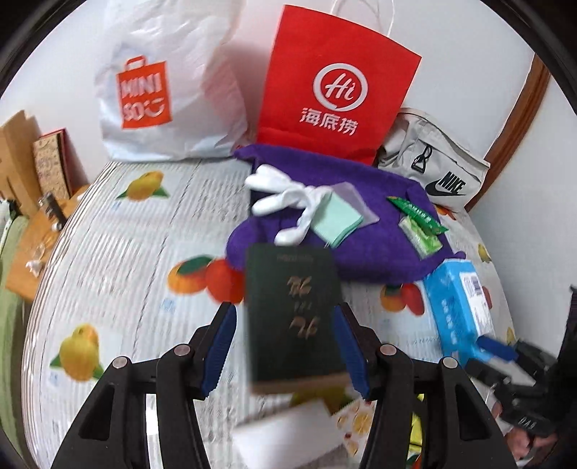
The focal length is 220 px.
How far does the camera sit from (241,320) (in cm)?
20.3

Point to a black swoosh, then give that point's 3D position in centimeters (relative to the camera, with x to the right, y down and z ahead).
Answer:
(443, 191), at (35.8, -13.5, 39.5)

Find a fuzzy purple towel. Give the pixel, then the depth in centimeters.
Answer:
(361, 249), 28.1 centimeters

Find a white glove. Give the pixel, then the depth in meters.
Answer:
(281, 194), 0.244 meters

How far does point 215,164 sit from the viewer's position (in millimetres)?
323

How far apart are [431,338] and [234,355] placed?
0.830 feet

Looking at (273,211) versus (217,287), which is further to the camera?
(273,211)

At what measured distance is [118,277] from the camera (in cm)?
18.9

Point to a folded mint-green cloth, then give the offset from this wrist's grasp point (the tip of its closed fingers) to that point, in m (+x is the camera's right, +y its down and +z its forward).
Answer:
(335,220), offset (0.066, -0.074, 0.153)

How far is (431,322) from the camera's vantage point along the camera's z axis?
0.252 meters

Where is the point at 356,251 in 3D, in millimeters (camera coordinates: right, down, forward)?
(93, 2, 276)

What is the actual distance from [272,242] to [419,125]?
373mm

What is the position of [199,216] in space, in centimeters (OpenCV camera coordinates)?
(-10.7, -4.3, 26.0)

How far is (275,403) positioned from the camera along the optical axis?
6.48 inches

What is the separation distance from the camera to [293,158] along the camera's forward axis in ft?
1.096

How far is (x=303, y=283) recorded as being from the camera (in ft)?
0.557

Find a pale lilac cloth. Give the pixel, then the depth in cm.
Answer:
[355, 198], 33.1 cm

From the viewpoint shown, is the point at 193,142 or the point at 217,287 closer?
the point at 217,287

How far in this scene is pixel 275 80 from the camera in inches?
10.33

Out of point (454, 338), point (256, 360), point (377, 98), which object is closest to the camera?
point (256, 360)

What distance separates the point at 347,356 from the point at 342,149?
362 millimetres

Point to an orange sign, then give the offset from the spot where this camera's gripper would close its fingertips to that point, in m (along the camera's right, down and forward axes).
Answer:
(162, 93), offset (-0.148, -0.225, 0.056)

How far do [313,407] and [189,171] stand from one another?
33.9cm
